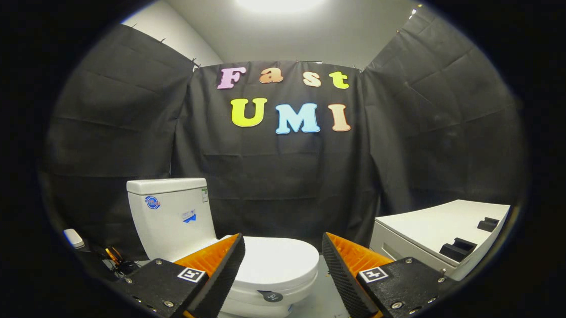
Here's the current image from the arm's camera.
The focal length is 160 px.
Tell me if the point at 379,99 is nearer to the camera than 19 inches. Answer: no
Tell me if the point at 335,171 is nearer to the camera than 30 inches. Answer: no
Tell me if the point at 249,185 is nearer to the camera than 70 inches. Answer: yes
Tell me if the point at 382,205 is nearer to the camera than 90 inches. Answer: yes
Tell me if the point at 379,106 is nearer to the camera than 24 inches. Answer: no
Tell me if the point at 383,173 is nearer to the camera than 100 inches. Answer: yes
